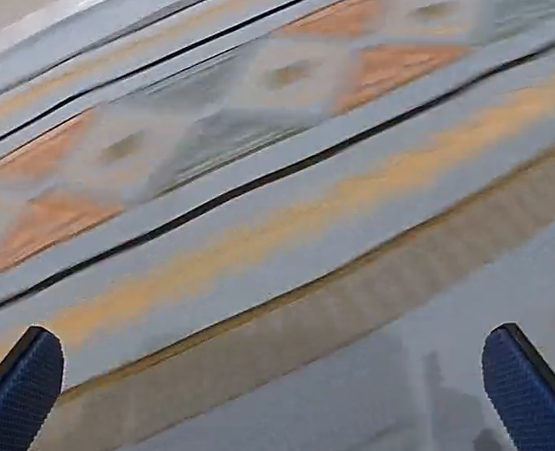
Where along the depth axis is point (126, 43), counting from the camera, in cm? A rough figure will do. 33 centimetres or so.
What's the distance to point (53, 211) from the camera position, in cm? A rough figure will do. It's roughly 25 centimetres from the lens.
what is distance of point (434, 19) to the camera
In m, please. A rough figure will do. 0.28 metres.
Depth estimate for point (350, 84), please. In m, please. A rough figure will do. It's about 0.26 metres away.
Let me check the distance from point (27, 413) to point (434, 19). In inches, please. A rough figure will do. Somewhere around 11 inches.
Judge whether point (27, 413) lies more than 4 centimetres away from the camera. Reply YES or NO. YES
